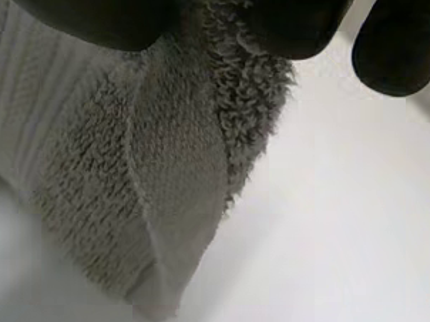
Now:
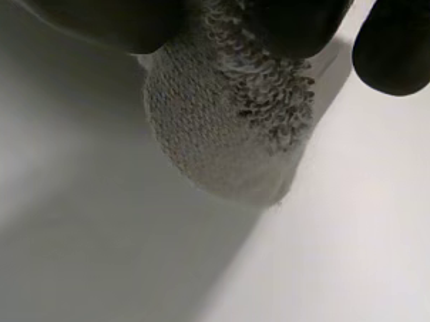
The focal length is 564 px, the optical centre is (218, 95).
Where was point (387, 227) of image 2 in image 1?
[330, 284]
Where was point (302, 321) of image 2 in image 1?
out of view
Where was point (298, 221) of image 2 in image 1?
[243, 282]
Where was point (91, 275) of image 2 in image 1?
out of view
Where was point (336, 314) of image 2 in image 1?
out of view
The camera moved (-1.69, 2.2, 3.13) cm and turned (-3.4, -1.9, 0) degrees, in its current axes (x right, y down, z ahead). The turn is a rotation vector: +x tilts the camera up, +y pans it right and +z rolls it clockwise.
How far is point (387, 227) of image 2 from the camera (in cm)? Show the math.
Same point in image 1: (330, 284)
Lens distortion: small
Corrected for the turn = (330, 284) rotated by (3.4, 1.9, 0) degrees = (347, 249)
Shift in x = 347 - 387 = -40 px
Pixels from centre = 347 - 218 = 129 px
Depth = (focal length × move right - pixels from centre × move ahead) / shift = (564 × (-1.69) - 129 × 3.13) / (-40) = (-953.16 - 403.77) / (-40) = -1356.93 / (-40) = 33.9 cm
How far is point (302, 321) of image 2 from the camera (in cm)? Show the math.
Same point in image 1: out of view, so can't triangulate
Depth by eye ≈ 25.7 cm
